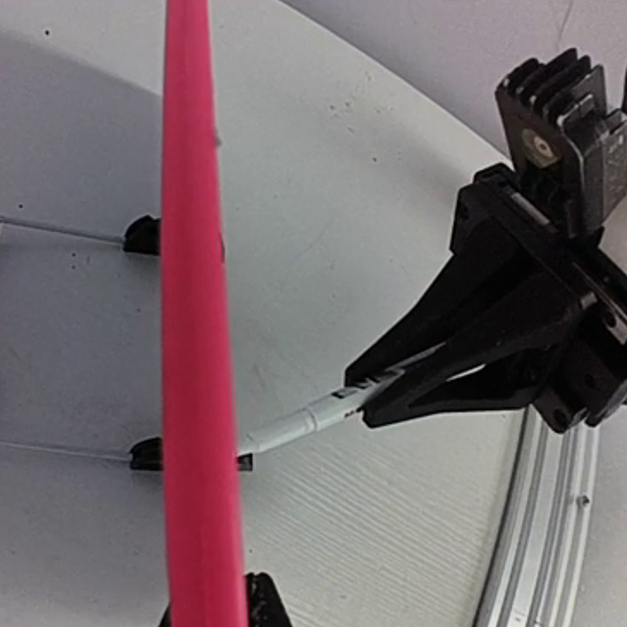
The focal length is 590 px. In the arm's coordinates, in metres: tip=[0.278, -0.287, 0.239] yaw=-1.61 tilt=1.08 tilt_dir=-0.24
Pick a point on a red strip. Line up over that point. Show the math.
Red strip: at (198, 383)
Spot straight below the gripper: (83, 622)
Error right in the picture: about -0.022 m (measured in the arm's xy plane; from this camera angle, the point appears right of the landing spot)
Error up in the picture: about 0.014 m
Picture right, in the arm's axes = (cos(yaw), sin(yaw)) = (cos(-1.61), sin(-1.61)) = (-0.039, -0.999)
Picture up, in the arm's axes = (-sin(yaw), cos(yaw)) = (0.999, -0.039)
Move = error right * picture right + error up * picture up = -0.022 * (-0.039, -0.999) + 0.014 * (0.999, -0.039) = (0.015, 0.021) m
Target = tip + move = (0.278, -0.287) + (0.015, 0.021) = (0.293, -0.266) m
Distance to move = sqrt(0.015^2 + 0.021^2) = 0.026 m
Lined up before moving (within 0.02 m)? 0.026 >= 0.02, so no
